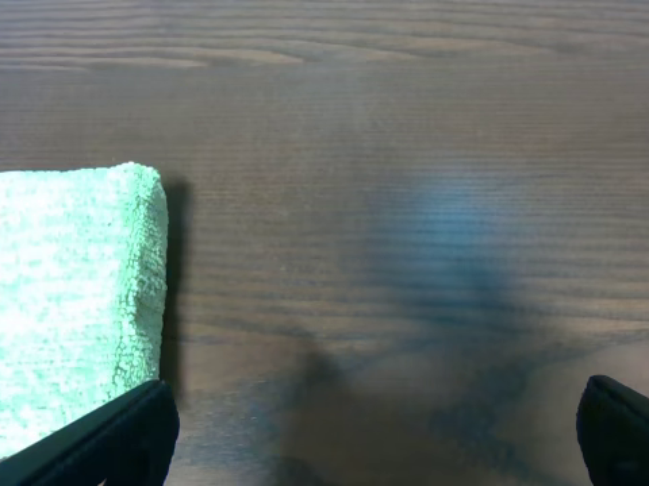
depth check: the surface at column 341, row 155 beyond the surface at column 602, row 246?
Yes.
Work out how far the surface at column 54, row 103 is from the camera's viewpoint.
0.282 m.
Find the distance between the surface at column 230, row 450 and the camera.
0.172 m.
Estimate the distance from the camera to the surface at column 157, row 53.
0.297 m.
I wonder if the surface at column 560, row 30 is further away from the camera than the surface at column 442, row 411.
Yes.
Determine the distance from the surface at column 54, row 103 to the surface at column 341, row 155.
0.181 m.
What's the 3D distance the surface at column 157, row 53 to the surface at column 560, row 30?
0.263 m.
